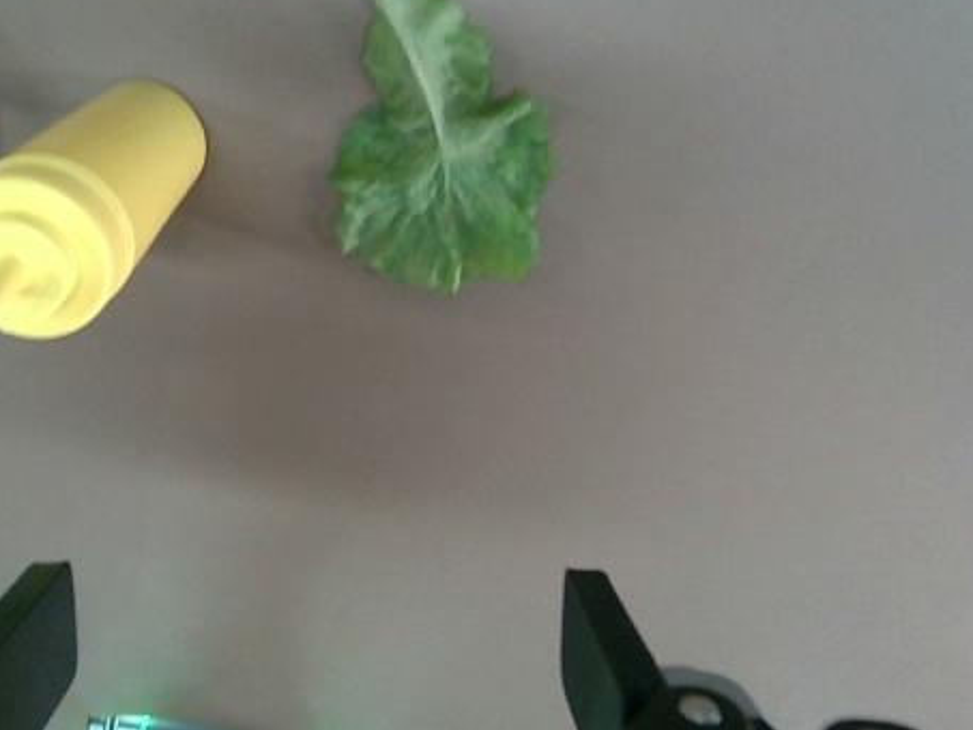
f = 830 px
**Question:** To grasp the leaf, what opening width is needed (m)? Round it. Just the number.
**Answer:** 0.11

